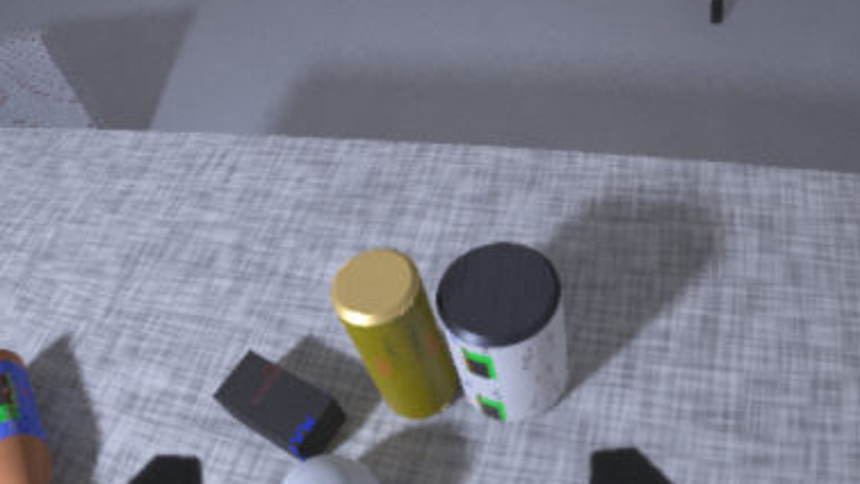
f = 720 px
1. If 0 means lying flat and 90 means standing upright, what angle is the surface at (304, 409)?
1°
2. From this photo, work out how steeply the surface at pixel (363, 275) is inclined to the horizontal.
0°
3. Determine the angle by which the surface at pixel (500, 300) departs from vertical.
90°
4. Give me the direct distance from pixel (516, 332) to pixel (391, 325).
6.9 cm
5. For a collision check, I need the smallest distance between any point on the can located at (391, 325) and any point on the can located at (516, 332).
0.4 cm
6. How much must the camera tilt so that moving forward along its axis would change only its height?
40°
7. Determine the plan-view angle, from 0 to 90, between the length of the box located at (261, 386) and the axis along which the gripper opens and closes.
35°
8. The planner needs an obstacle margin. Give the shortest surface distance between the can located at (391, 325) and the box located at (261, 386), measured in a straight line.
2.9 cm
